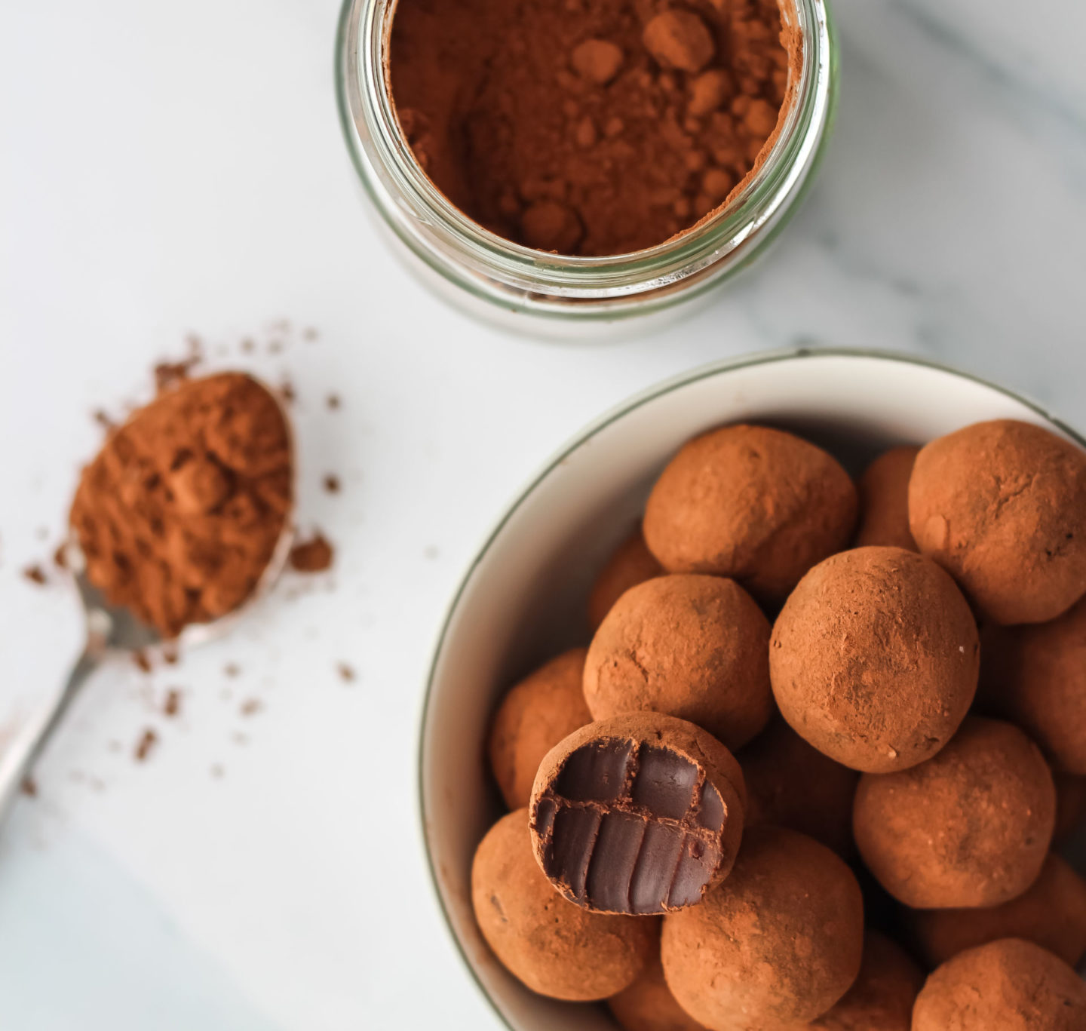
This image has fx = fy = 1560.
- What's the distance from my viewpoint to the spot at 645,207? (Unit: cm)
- 25.2 cm
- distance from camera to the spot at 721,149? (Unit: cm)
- 24.9 cm
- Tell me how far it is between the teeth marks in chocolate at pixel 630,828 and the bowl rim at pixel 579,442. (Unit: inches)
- 2.4 in
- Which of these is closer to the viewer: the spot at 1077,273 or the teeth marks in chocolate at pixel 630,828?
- the teeth marks in chocolate at pixel 630,828
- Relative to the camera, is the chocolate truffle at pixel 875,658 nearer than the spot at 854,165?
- yes
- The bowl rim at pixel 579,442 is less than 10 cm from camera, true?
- no
